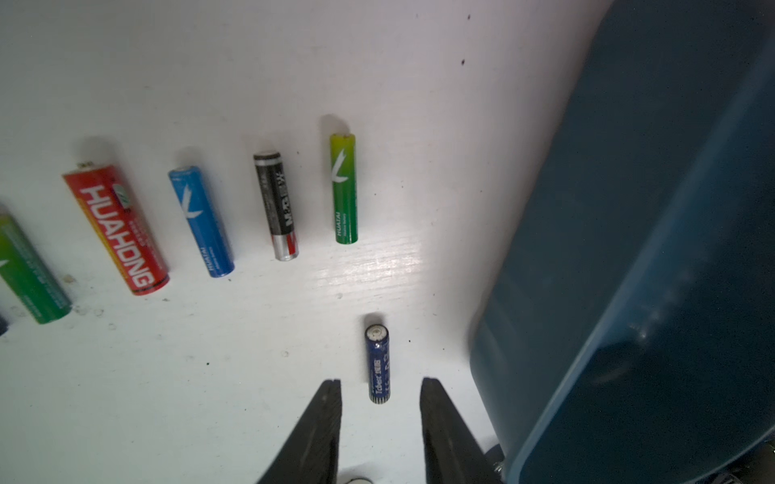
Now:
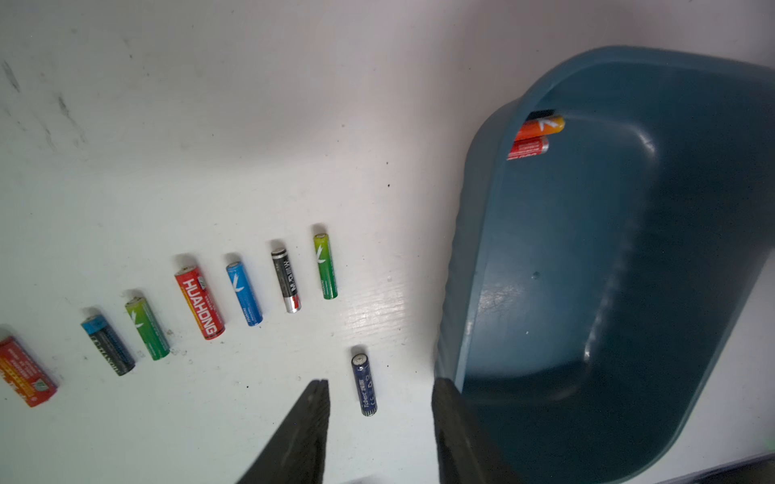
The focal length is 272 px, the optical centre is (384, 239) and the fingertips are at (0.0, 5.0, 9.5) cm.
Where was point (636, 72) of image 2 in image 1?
out of view
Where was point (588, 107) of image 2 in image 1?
out of view
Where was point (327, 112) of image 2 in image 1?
out of view
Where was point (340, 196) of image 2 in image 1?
[381, 71]
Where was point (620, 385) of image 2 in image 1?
[686, 375]
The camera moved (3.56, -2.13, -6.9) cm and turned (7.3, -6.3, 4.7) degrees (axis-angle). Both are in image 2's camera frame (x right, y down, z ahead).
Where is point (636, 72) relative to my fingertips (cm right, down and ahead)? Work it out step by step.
Match in image 1: out of view, so can't triangulate
Depth ~ 12.3 cm
Right of the camera ~ 11.5 cm
Down from the camera ~ -7.1 cm
Offset = (right, down, depth) - fingertips = (11.5, -7.1, 12.3) - (0.0, 5.0, 9.5) = (11.5, -12.1, 2.8) cm
Between the fingers? no
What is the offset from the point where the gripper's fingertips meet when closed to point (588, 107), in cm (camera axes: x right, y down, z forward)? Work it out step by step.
Match in image 1: out of view, so can't triangulate
Depth ~ 17.1 cm
Right of the camera ~ 12.9 cm
Down from the camera ~ -7.8 cm
Offset = (right, down, depth) - fingertips = (12.9, -7.8, 17.1) - (0.0, 5.0, 9.5) = (12.9, -12.8, 7.6) cm
Between the fingers? no
